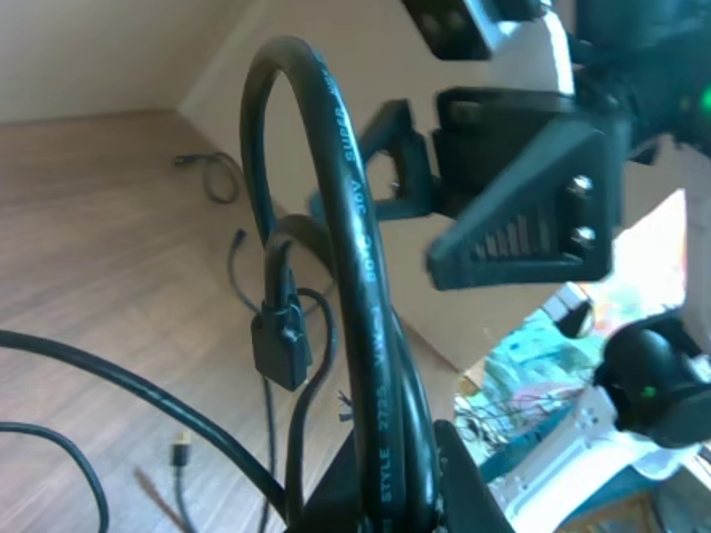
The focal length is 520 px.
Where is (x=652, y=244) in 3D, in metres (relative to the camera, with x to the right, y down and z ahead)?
(1.373, -0.100, 2.273)

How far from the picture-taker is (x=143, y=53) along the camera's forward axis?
0.819m

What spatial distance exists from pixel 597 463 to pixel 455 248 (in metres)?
0.366

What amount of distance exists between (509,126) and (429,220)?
78.2 centimetres

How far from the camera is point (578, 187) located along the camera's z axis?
18.5 centimetres

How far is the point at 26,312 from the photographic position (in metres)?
0.542

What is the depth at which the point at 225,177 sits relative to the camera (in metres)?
0.994

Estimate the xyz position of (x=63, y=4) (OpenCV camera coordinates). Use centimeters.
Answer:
(-33.4, -30.2, 62.6)

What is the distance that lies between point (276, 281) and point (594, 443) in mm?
392

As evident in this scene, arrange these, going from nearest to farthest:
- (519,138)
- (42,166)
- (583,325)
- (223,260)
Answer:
(519,138) → (42,166) → (223,260) → (583,325)

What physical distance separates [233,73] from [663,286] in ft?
7.129

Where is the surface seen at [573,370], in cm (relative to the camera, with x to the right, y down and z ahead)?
(112.0, 53.1, 257.1)

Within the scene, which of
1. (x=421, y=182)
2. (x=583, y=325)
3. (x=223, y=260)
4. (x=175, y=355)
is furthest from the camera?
(x=583, y=325)

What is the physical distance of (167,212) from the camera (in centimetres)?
80.3

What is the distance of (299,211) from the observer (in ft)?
3.460

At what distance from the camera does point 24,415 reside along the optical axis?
1.554ft

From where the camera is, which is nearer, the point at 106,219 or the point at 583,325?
the point at 106,219

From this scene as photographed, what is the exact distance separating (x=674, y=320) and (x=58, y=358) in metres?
0.565

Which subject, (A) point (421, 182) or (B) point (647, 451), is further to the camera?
(B) point (647, 451)

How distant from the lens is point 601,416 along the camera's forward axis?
0.430 m

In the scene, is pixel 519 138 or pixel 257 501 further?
pixel 257 501

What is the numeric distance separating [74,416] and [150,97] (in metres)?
0.622

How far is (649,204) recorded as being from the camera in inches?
33.24
